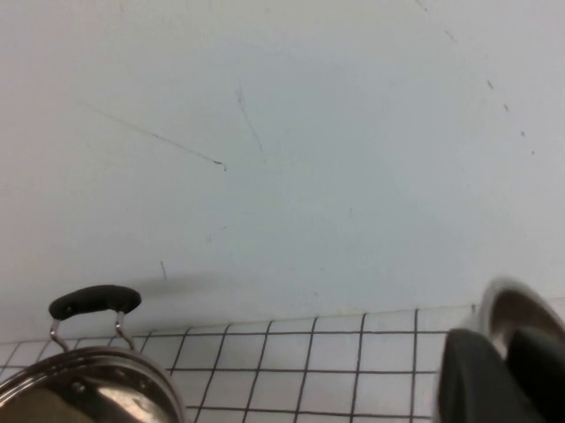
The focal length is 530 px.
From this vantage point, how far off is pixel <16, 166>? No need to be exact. approx. 18 in
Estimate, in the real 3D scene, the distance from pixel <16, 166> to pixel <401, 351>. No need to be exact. approx. 14 in
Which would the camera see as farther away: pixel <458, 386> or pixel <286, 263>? pixel <286, 263>
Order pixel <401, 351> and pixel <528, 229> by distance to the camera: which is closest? pixel <528, 229>
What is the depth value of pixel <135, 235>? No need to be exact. approx. 20 in
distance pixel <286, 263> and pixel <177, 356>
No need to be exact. approx. 7 in
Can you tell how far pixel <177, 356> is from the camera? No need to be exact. approx. 22 in
